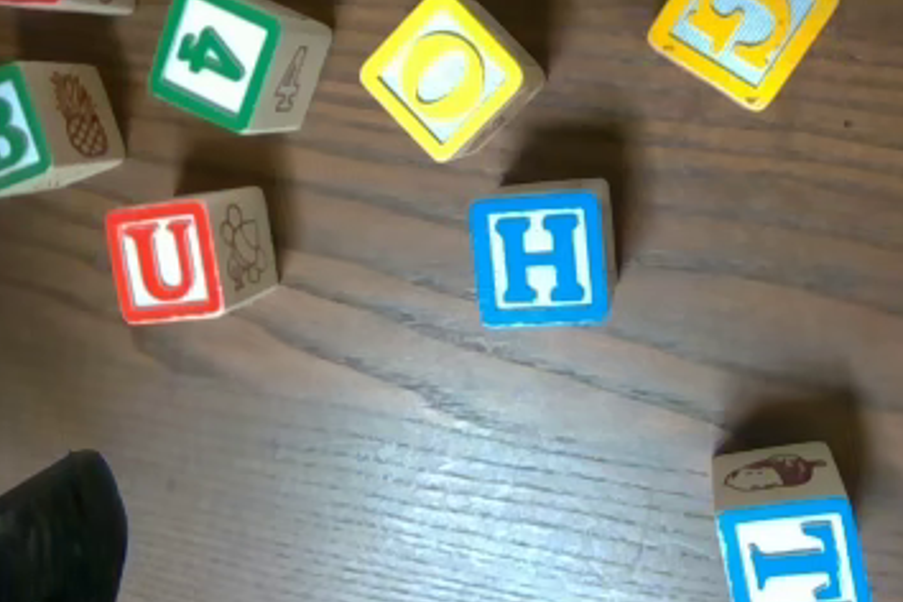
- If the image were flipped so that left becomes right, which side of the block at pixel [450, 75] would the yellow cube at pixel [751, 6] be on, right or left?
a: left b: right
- a
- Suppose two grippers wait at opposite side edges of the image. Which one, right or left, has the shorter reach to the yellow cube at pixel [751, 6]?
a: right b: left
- a
